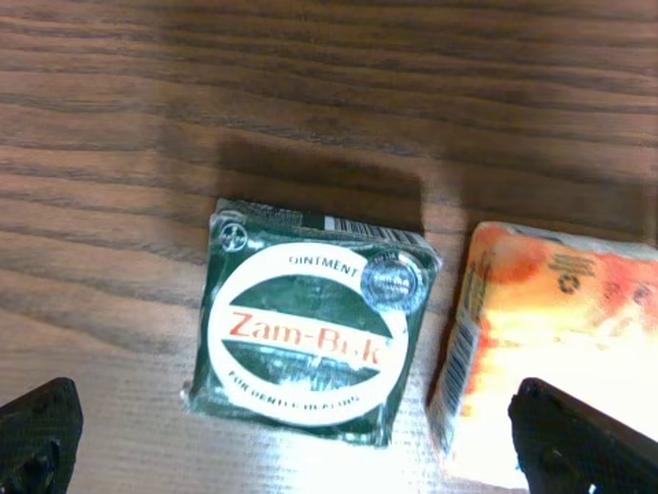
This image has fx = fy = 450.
| the spot at (222, 80) distance from lens | 0.130 m |
| the spot at (533, 21) depth (from camera) | 0.128 m |
| range to the spot at (292, 136) | 0.134 m |
